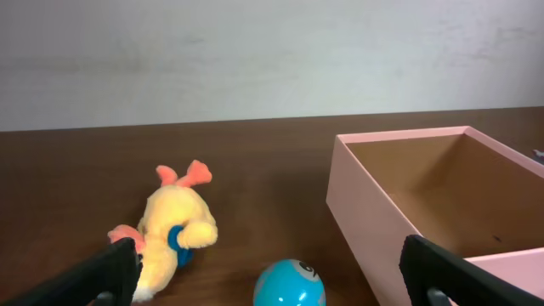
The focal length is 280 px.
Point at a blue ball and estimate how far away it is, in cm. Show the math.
Location: (289, 283)
Opposite edges: (257, 282), (322, 282)
Size in the image = 322 - 257 = 65 px
Real size ≈ 5.2 cm
Depth = focal length * real size / size in the image = 280 * 5.2 / 65 = 22.4 cm
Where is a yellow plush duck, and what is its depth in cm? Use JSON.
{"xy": [174, 229], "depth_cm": 26.4}
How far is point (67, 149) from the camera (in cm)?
50.1
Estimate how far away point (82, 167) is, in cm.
44.9
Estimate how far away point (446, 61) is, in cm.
64.8
